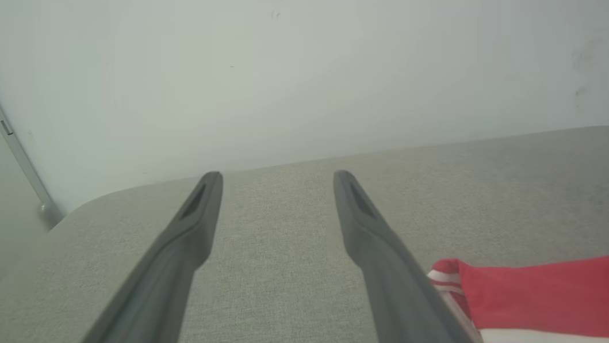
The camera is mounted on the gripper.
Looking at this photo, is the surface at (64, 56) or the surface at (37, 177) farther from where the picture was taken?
The surface at (37, 177) is deeper.
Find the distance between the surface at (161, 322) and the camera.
62 mm, roughly.
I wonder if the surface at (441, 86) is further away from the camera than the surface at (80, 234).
Yes.
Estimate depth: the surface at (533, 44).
Somewhere near 641 mm.
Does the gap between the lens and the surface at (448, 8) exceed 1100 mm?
No.
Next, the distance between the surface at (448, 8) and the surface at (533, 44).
Close to 235 mm.
